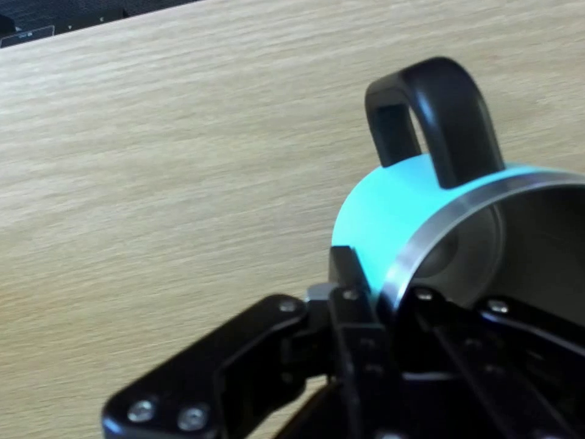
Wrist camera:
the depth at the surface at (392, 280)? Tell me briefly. The surface at (392, 280) appears at a camera distance of 5.0 in.
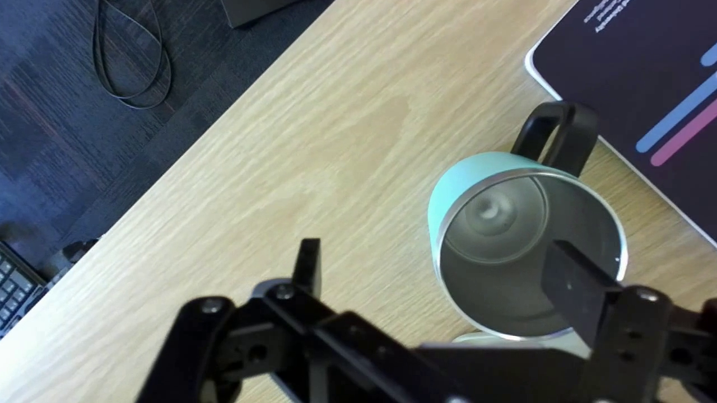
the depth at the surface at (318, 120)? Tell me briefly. The surface at (318, 120) appears at a camera distance of 12.5 in.
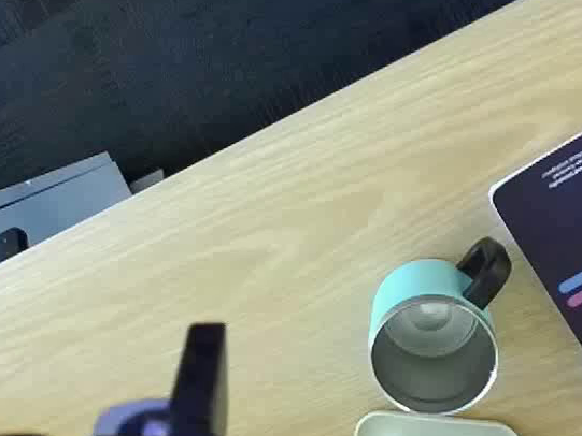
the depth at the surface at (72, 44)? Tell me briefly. The surface at (72, 44) appears at a camera distance of 55.9 in.
